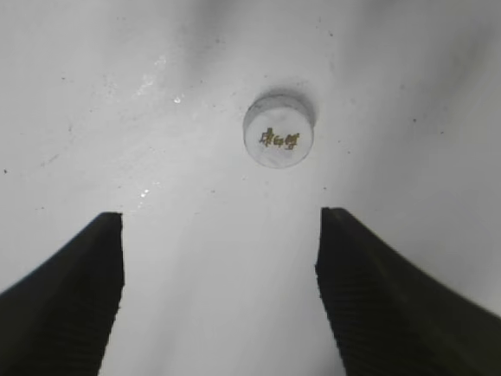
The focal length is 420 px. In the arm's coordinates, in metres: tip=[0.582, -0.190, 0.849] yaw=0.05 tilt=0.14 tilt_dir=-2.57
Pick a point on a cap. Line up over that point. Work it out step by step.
Cap: pixel (279, 130)
Where the gripper would land: (239, 131)
Offset right in the image ≈ 0.016 m
Offset up in the image ≈ 0.007 m
Image right, in the arm's axes = (cos(yaw), sin(yaw)) = (cos(0.05), sin(0.05)) = (0.999, 0.050)
Image up, in the arm's axes = (-sin(yaw), cos(yaw)) = (-0.050, 0.999)
Move = offset right × image right + offset up × image up = 0.016 × (0.999, 0.050) + 0.007 × (-0.050, 0.999) = (0.016, 0.008) m
Target = tip + move = (0.582, -0.190) + (0.016, 0.008) = (0.598, -0.182) m
Length of the move = √(0.016² + 0.008²) = 0.018 m
Already lined up (within 0.02 m)? 0.018 < 0.02, so yes
